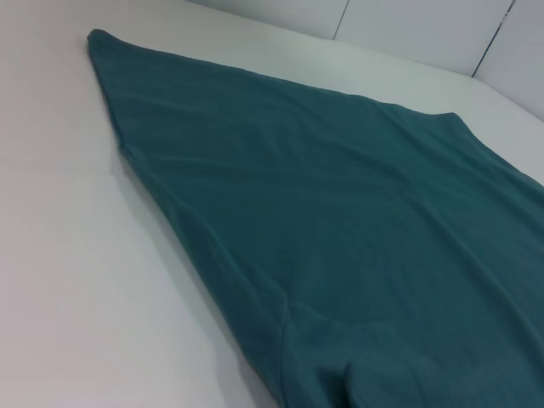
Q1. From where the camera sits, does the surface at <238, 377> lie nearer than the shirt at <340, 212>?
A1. yes

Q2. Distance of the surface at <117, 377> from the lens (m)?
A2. Maybe 0.225 metres.

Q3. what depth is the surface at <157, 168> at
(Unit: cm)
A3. Roughly 37.7 centimetres.

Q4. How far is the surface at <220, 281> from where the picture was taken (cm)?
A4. Estimated at 29.2 centimetres.

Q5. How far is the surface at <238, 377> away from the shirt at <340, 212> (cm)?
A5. It's about 20.1 centimetres.

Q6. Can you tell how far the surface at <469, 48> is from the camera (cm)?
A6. I'd estimate 113.8 centimetres.

